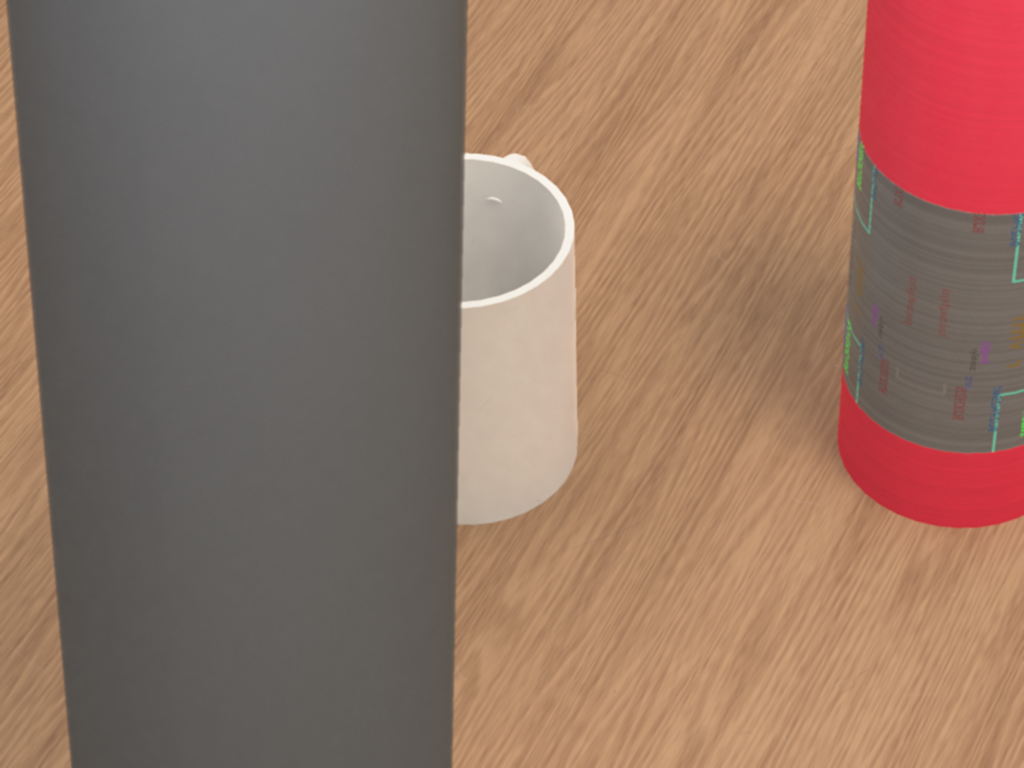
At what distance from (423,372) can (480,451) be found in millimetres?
563

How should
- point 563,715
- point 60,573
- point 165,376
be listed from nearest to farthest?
1. point 165,376
2. point 60,573
3. point 563,715

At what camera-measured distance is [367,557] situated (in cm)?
58.9

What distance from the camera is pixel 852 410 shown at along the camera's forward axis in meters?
1.15

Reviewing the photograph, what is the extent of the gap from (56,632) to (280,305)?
60.9cm

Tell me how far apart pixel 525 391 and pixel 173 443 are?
564 millimetres

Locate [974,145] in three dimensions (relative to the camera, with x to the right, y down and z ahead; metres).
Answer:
(0.151, -0.078, 1.027)

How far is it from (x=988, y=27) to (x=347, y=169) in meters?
0.50

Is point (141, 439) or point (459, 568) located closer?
point (141, 439)

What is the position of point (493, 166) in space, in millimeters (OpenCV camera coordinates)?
(-7, -79, 1141)

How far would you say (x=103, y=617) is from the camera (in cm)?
60.1

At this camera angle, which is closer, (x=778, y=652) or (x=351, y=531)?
(x=351, y=531)

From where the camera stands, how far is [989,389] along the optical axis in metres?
1.10

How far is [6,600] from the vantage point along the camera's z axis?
1143mm

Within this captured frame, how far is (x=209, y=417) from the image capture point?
559 mm

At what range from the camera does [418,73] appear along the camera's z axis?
20.98 inches

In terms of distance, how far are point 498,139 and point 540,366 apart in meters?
0.22

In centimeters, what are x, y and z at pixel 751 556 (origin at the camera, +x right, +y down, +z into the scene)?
(8.8, 6.3, 114.9)

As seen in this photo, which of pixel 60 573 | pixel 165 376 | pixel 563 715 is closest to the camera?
pixel 165 376

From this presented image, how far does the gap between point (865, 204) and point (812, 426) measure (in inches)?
5.36

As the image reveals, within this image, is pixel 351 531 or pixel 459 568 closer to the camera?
pixel 351 531

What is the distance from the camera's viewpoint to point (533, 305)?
1.10m

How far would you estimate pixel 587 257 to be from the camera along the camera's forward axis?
1265mm
